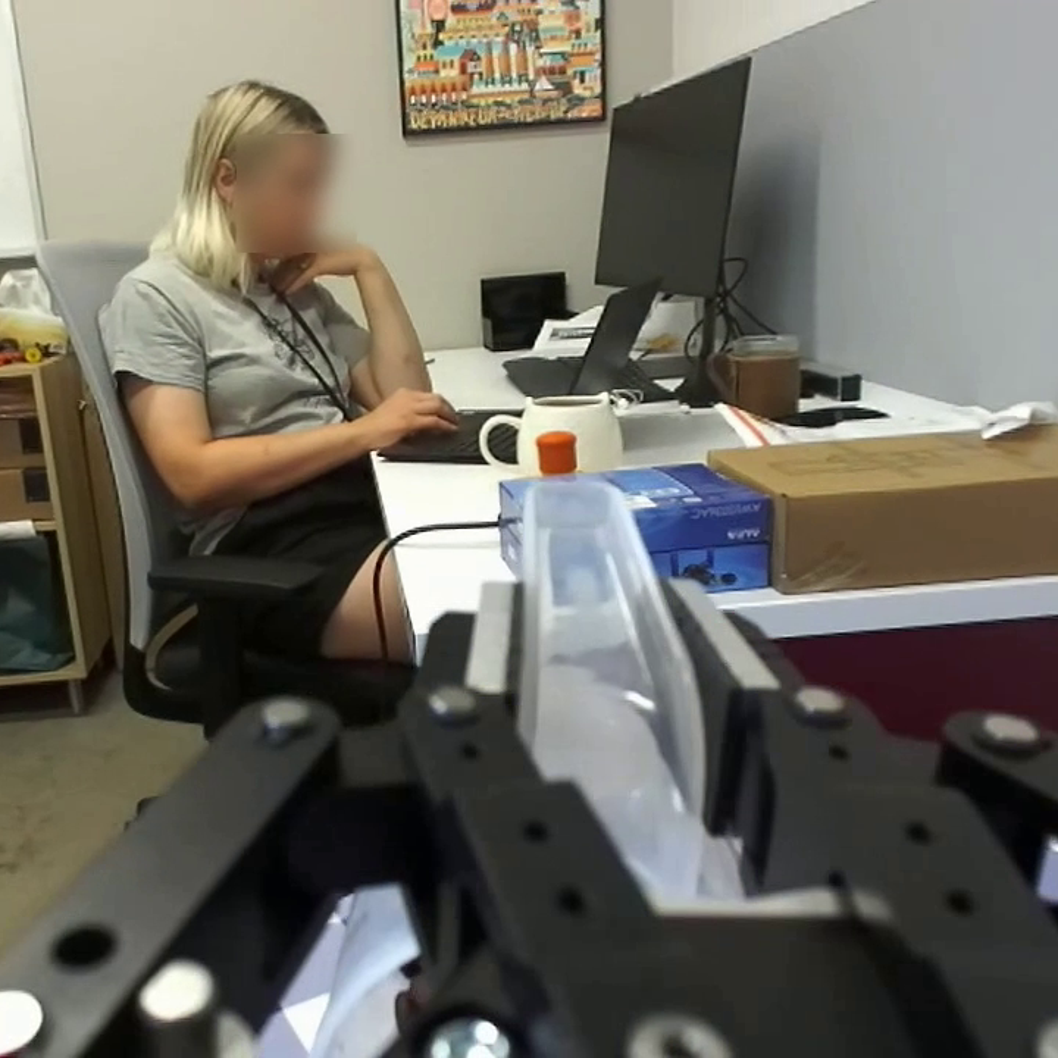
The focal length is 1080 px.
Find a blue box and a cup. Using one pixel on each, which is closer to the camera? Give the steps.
Blue box: pixel (706, 516), depth ≈ 83.2 cm
Cup: pixel (757, 365), depth ≈ 139.4 cm
Comparison: 83.2 < 139.4
Closer: blue box
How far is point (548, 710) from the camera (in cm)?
15.5
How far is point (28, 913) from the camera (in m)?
1.660
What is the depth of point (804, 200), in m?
1.717
